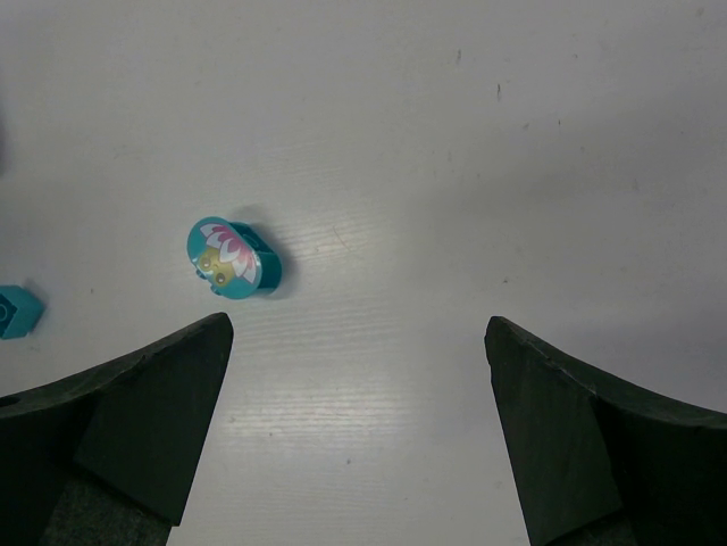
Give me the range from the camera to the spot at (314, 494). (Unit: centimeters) Approximately 31.0 cm.
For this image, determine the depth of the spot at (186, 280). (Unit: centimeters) Approximately 33.4 cm.
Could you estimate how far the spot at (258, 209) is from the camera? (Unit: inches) Approximately 12.7 in.
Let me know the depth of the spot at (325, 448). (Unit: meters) Approximately 0.309 m.
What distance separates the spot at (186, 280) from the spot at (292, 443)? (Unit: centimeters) Approximately 14.2 cm.
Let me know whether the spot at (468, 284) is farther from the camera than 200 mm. Yes.
